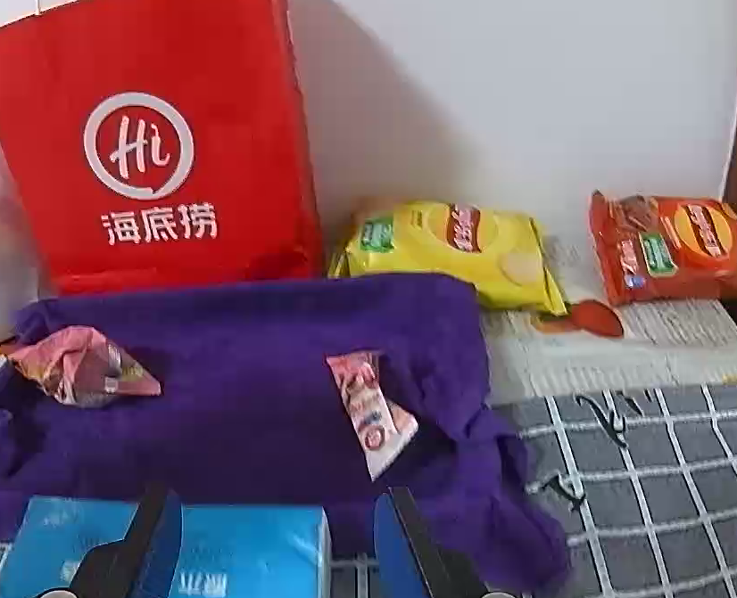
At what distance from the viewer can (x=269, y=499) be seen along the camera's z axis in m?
0.29

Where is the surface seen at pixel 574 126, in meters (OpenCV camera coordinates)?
(0.199, -0.165, 0.484)

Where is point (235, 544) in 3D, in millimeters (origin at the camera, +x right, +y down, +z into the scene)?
(-54, 104, 211)

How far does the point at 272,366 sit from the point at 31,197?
236 mm

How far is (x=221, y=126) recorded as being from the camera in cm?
35.2

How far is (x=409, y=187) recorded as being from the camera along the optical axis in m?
0.51

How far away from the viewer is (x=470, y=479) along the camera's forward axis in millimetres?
266

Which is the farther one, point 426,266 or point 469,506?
point 426,266

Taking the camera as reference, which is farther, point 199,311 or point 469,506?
point 199,311

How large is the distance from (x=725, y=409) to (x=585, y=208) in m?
0.26

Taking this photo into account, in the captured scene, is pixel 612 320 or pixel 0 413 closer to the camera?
pixel 0 413

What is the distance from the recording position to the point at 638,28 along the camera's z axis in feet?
1.40

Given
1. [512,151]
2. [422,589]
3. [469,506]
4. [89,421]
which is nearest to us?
[422,589]

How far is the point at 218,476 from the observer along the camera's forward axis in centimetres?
30.4

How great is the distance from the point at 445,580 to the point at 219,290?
362 mm

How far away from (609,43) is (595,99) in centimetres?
5.8

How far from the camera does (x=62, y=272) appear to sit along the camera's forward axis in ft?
1.37

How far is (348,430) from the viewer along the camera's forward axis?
33.0cm

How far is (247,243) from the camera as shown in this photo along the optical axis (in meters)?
0.40

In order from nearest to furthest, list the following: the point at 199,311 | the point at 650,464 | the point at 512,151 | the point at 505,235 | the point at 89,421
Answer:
the point at 650,464
the point at 89,421
the point at 199,311
the point at 505,235
the point at 512,151

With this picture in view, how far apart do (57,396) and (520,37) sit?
1.552 ft

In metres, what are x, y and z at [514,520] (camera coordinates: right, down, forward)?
(0.075, 0.107, 0.251)

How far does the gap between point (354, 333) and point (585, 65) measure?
1.072ft
